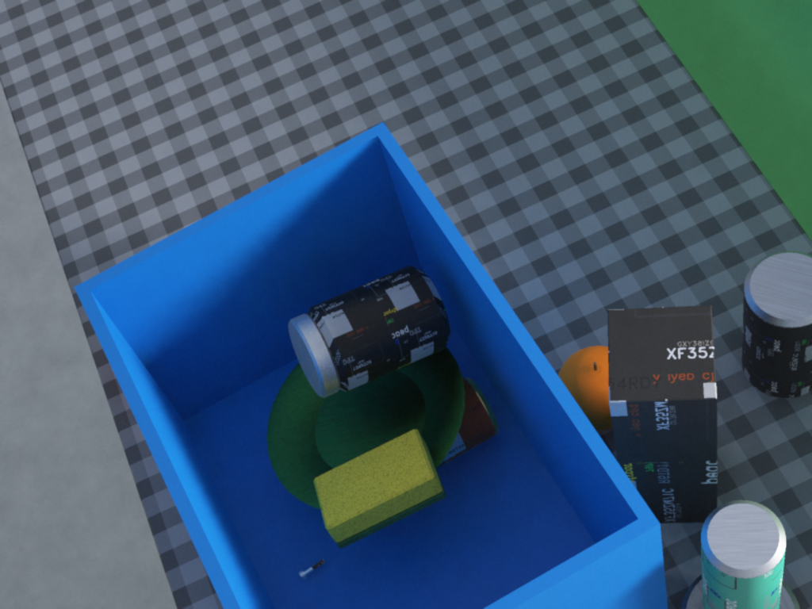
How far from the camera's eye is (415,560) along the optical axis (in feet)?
3.675

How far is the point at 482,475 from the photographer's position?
114.7cm

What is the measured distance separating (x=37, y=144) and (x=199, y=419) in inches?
14.95

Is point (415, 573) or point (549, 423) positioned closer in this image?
point (549, 423)

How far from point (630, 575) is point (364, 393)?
303 millimetres

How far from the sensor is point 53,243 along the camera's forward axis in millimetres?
2580

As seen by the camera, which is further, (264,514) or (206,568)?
(264,514)

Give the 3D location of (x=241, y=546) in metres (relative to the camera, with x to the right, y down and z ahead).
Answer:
(-0.130, 0.191, 1.122)

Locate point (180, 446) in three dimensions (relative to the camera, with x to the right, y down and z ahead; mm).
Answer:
(-171, 107, 1077)

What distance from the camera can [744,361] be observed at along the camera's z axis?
44.67 inches

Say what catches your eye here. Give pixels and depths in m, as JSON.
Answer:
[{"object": "sponge", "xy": [378, 488], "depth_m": 1.033}, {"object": "box", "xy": [665, 407], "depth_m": 0.932}]

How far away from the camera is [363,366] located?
1060mm

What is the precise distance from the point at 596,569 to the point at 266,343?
418mm

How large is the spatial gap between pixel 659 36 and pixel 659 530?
61.8 centimetres

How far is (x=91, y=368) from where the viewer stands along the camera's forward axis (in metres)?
2.424

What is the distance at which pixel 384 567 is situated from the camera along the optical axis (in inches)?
44.16

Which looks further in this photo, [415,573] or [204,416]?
[204,416]

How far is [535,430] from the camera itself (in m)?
1.088
